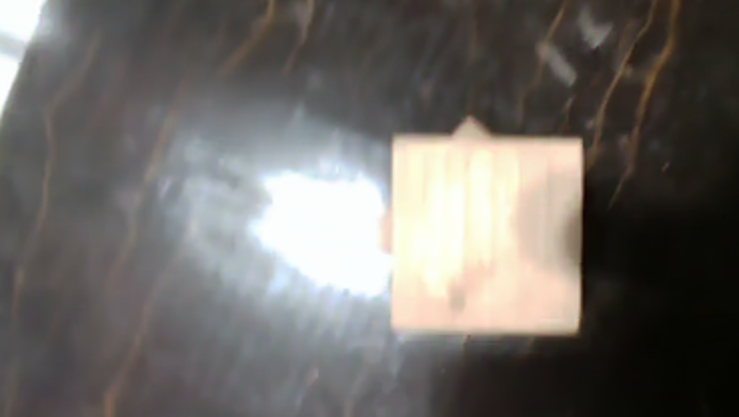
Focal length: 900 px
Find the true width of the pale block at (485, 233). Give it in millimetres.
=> 47
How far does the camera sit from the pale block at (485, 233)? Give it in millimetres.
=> 228
